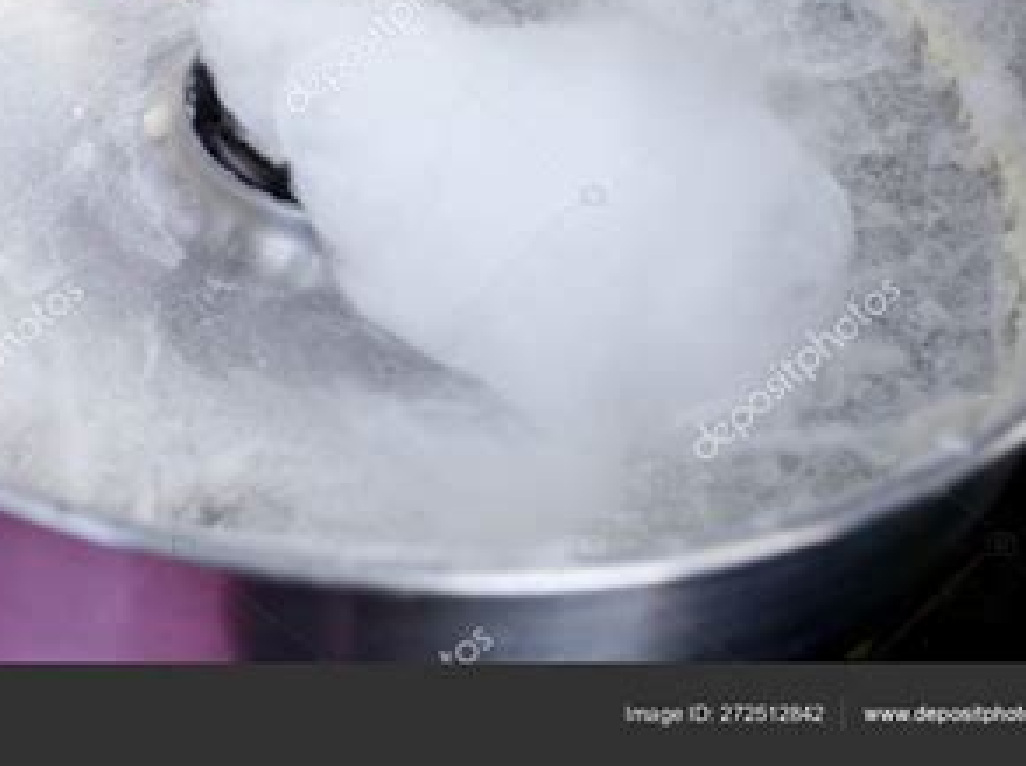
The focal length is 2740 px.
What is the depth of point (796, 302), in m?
1.281
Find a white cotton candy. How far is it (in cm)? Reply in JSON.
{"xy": [541, 194], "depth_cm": 128.1}
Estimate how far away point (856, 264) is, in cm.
131.7
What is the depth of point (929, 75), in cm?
144.6
